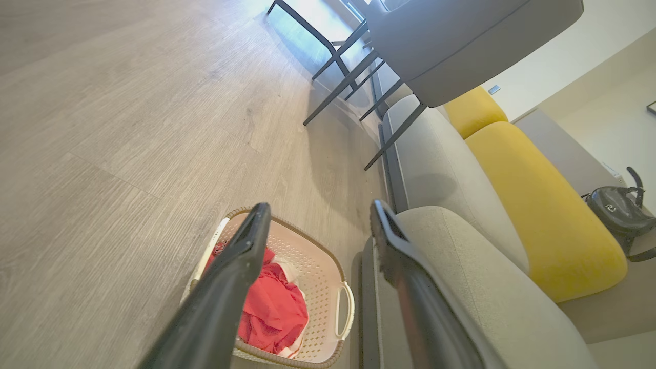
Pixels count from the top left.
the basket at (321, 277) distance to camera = 56.6 centimetres.
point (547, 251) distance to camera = 120.5 centimetres.
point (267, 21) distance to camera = 142.0 centimetres.
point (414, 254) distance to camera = 8.1 centimetres.
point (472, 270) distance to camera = 56.4 centimetres.
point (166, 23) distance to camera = 84.1 centimetres.
